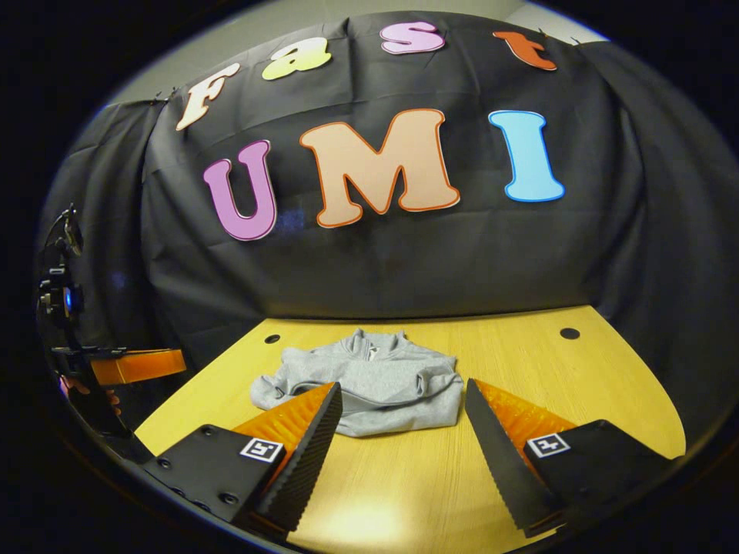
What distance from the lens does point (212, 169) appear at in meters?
0.620

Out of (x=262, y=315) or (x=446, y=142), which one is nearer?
(x=446, y=142)

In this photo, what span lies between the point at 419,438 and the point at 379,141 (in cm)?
70.3

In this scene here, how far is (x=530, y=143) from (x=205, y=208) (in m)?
1.004

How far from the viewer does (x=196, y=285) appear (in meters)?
0.760

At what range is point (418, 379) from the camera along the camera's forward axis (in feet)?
1.292

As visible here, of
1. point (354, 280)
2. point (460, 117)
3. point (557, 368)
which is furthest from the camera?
point (354, 280)

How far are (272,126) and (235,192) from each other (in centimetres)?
25.1

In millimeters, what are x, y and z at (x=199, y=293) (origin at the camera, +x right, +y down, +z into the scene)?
(-645, 63, 765)

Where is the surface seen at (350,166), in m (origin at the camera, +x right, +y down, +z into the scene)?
(-0.055, -0.311, 0.559)

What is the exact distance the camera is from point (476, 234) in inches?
21.59

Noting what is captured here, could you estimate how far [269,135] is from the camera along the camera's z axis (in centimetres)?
55.5

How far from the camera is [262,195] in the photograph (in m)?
0.618

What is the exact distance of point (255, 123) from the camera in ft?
1.802

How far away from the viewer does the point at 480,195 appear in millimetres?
516

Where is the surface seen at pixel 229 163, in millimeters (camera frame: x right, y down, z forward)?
(-451, -397, 601)

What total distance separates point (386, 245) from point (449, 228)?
6.52 inches

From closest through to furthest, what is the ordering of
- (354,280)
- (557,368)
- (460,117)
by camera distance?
1. (557,368)
2. (460,117)
3. (354,280)

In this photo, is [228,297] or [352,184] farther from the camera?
[228,297]

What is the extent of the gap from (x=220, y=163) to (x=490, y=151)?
79.0 cm

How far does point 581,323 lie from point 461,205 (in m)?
0.472

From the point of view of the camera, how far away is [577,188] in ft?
1.381

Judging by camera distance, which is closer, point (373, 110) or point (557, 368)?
point (557, 368)
